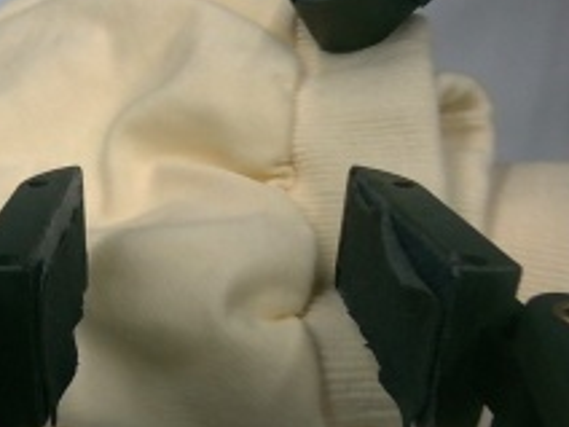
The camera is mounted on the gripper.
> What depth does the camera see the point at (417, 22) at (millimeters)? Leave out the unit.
134
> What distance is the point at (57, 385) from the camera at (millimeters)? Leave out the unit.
76
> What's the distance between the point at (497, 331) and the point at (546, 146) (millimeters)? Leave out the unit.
134
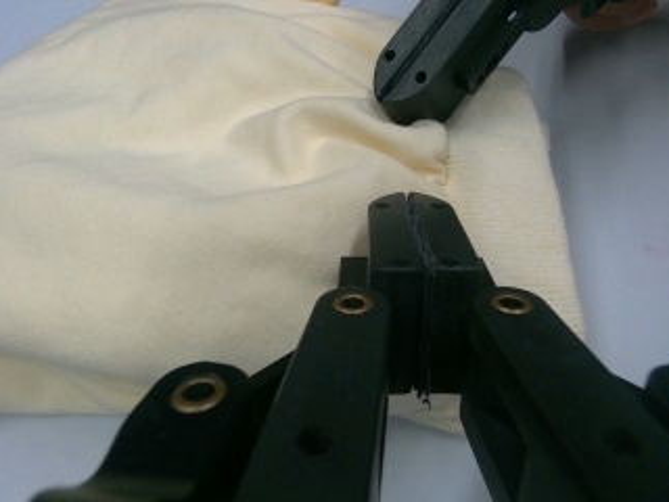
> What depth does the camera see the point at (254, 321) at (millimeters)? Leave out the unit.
101
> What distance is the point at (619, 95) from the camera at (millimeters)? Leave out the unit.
182
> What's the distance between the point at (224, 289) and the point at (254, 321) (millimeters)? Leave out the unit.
9
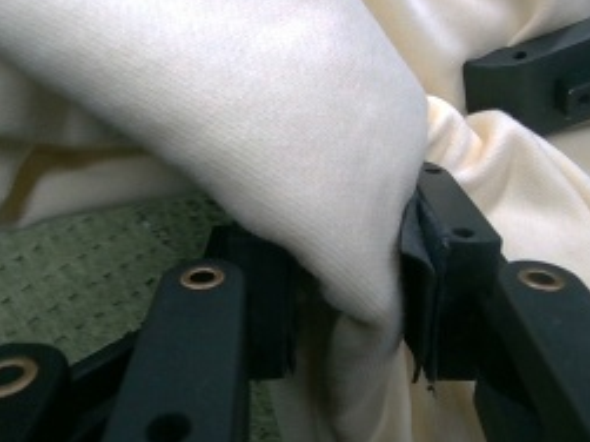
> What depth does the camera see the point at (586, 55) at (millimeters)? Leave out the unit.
112
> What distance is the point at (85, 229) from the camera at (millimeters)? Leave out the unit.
358
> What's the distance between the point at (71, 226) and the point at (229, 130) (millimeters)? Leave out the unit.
317
